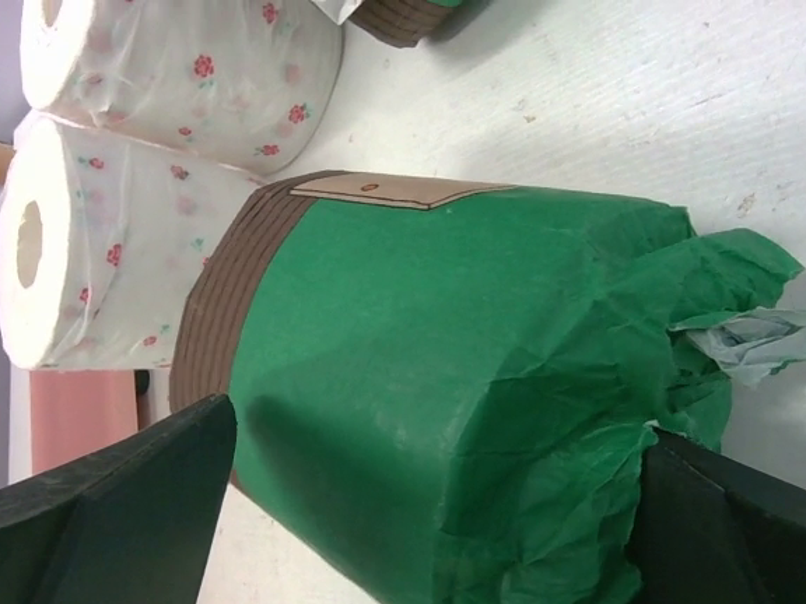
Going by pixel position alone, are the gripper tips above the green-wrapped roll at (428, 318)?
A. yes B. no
B
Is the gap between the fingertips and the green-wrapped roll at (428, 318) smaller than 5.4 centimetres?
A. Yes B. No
A
